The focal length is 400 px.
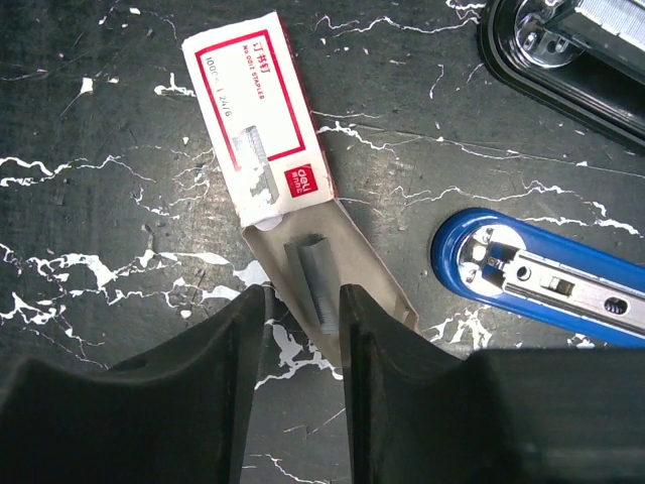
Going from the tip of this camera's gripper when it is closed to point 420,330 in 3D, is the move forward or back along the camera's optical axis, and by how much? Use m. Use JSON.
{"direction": "forward", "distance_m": 0.021}

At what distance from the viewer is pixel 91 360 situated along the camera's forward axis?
0.17m

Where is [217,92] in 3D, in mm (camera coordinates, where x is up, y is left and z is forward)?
(54, 37, 138)

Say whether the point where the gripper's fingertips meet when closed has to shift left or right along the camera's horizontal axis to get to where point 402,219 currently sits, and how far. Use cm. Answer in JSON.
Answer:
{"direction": "right", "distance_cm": 4.1}

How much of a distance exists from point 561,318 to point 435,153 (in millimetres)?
84

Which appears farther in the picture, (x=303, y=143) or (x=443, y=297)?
(x=443, y=297)

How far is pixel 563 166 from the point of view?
0.16 meters

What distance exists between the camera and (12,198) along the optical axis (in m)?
0.16

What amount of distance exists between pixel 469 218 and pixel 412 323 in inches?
1.91

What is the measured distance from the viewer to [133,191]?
161 mm

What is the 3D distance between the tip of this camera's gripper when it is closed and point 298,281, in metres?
0.01

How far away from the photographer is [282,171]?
5.65 inches

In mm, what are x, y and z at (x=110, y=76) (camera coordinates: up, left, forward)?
(66, 83, 154)

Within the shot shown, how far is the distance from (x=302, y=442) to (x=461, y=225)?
118 millimetres

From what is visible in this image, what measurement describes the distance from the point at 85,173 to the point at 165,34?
64mm

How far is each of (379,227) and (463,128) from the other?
5.1 cm

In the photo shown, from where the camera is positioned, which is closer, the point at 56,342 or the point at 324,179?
the point at 324,179

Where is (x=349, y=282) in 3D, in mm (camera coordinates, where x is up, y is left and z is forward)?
(-15, -11, 165)

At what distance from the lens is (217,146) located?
5.61 inches

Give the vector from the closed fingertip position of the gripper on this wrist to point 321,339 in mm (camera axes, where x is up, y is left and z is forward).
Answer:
(-22, -8, 17)

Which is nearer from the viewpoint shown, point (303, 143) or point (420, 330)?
point (303, 143)

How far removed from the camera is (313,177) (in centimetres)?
14.4

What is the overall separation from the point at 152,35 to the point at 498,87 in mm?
136

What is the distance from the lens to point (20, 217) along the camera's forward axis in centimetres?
16.2

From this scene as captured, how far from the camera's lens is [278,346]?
172mm
